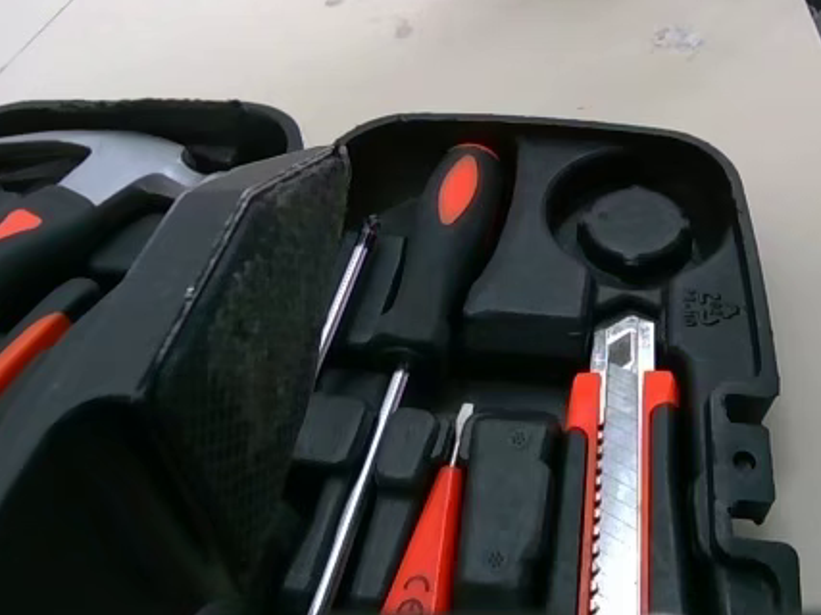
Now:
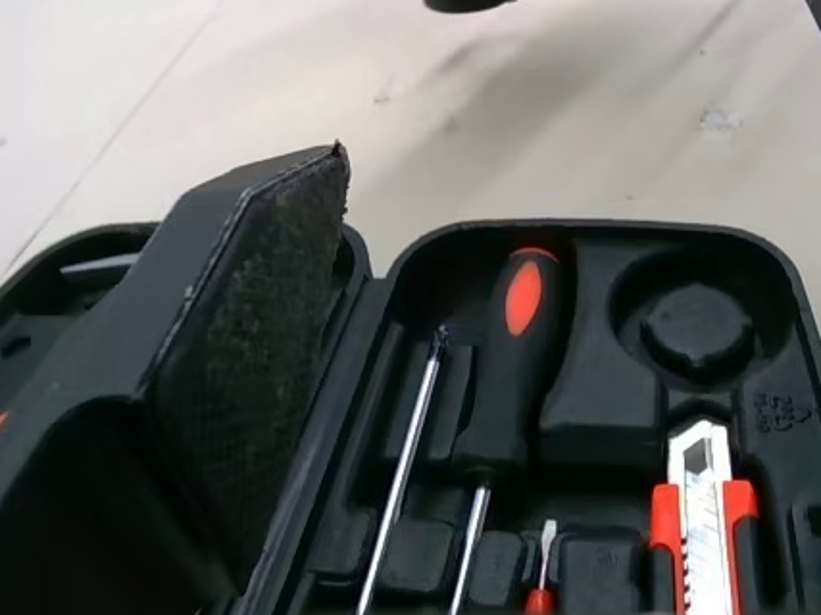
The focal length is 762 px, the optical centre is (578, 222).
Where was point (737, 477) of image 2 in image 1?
[659, 368]
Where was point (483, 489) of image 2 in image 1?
[401, 371]
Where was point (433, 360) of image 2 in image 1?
[361, 246]
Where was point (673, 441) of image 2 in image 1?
[600, 333]
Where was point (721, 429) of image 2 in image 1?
[649, 325]
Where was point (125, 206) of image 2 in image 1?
[51, 85]
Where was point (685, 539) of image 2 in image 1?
[602, 424]
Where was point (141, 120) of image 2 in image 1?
[78, 7]
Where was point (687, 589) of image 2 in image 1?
[599, 471]
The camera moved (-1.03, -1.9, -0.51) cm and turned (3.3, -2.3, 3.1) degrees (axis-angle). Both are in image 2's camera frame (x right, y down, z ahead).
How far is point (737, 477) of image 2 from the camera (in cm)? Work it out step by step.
Match in image 1: (659, 368)
Lens distortion: small
Corrected for the turn = (659, 368) rotated by (-3.3, 2.3, -3.1) degrees = (700, 409)
Shift in y = 409 − 477 = -68 px
Pixels from centre = 409 − 222 = 187 px
Depth = (focal length × move down − pixels from centre × move ahead) ÷ shift = (762 × (-1.9) − 187 × (-0.51)) ÷ (-68) = (-1447.8 − (-95.37)) ÷ (-68) = -1352.43 ÷ (-68) = 19.9 cm
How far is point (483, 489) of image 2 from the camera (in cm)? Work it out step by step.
Match in image 1: (401, 371)
Lens distortion: small
Corrected for the turn = (401, 371) rotated by (-3.3, 2.3, -3.1) degrees = (440, 424)
Shift in y = 424 − 489 = -65 px
Pixels from centre = 424 − 222 = 202 px
Depth = (focal length × move down − pixels from centre × move ahead) ÷ shift = (762 × (-1.9) − 202 × (-0.51)) ÷ (-65) = (-1447.8 − (-103.02)) ÷ (-65) = -1344.78 ÷ (-65) = 20.7 cm
